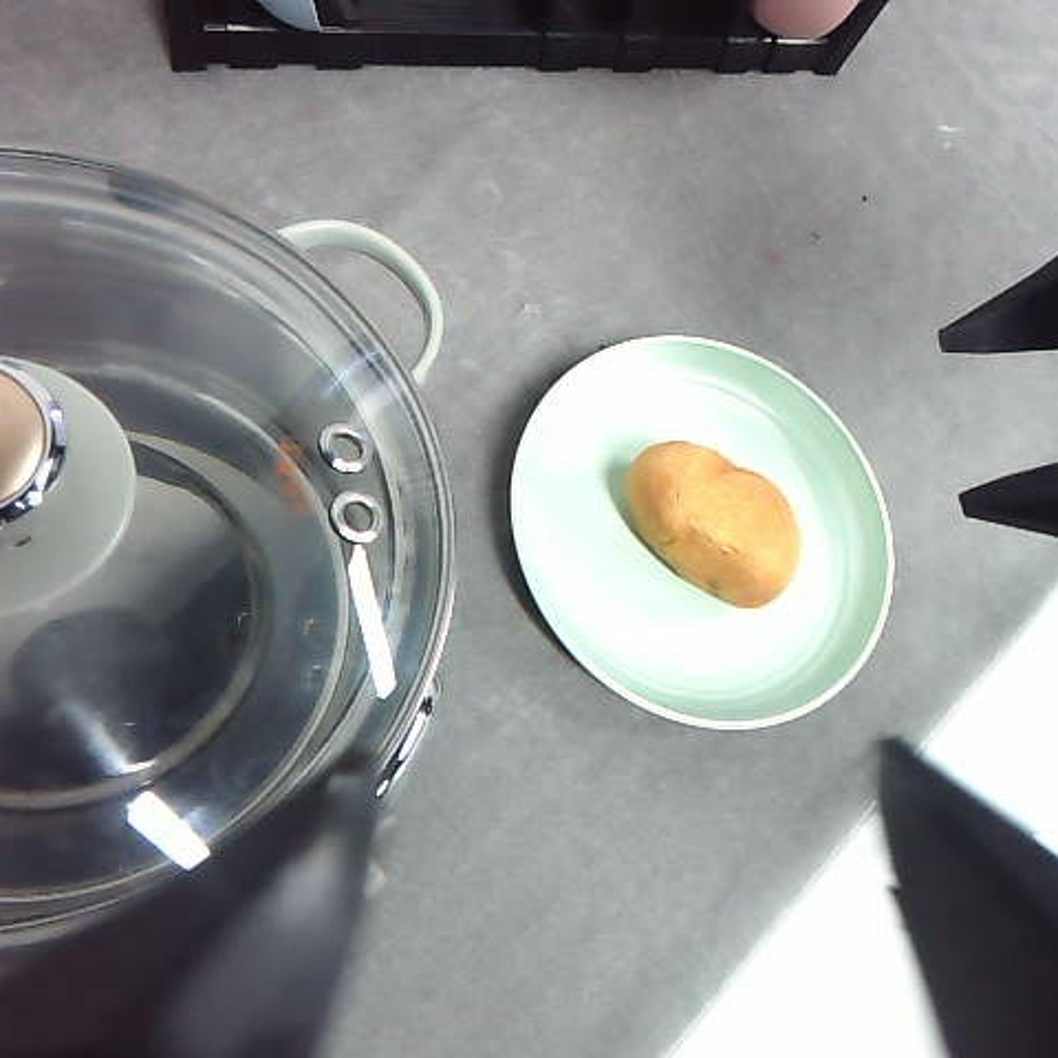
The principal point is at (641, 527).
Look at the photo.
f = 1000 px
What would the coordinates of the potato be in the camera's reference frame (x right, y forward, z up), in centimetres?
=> 3.4, 47.4, 0.4
